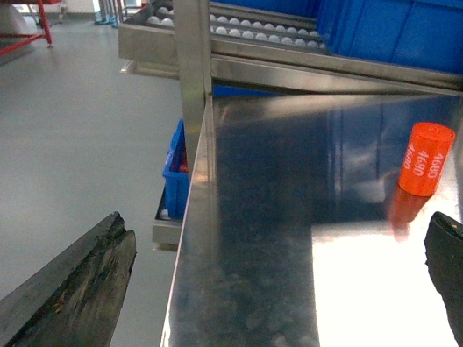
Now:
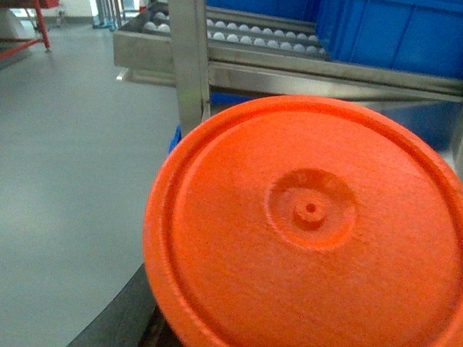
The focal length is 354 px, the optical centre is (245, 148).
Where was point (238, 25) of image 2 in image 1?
[240, 20]
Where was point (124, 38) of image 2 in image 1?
[128, 30]
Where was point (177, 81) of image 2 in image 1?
[180, 73]
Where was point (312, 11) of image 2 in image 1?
[313, 7]
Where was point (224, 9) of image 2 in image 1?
[226, 4]
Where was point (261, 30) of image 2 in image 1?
[263, 25]
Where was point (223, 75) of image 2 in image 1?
[225, 68]
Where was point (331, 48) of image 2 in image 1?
[332, 43]
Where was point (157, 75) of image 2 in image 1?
[161, 68]
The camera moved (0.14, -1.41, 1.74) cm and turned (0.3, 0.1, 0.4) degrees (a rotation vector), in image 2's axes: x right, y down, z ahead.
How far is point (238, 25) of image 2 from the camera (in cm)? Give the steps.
Match in image 1: (240, 20)
Lens distortion: small
Corrected for the turn = (240, 20) rotated by (-0.3, -0.1, -0.4) degrees = (239, 22)
Shift in y = 22 - 25 = -3 px, too small to triangulate
Depth ≈ 111.2 cm
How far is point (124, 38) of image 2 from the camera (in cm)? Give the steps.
Match in image 1: (128, 30)
Lens distortion: small
Corrected for the turn = (128, 30) rotated by (-0.3, -0.1, -0.4) degrees = (127, 33)
Shift in y = 33 - 38 = -5 px, too small to triangulate
Depth ≈ 70.7 cm
